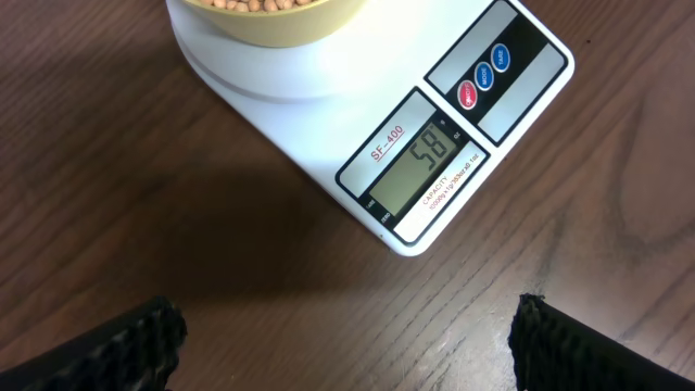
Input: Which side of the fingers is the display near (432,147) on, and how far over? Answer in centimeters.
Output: 4.4 centimeters right, approximately.
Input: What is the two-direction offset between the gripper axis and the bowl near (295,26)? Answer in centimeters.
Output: Aligning the claw with the bowl near (295,26) in the end effector's frame takes 2.2 centimeters left and 7.1 centimeters up.
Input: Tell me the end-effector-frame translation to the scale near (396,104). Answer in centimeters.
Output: Move the gripper 2.5 centimeters right, 3.3 centimeters up and 11.9 centimeters forward.
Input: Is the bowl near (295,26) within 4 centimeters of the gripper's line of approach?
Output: No.
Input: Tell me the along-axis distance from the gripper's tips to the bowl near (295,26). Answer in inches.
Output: About 3.5 inches along the axis.
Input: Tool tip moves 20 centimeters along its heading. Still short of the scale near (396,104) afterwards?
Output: No.
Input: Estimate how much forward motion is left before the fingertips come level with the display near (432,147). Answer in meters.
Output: The display near (432,147): 0.109 meters.
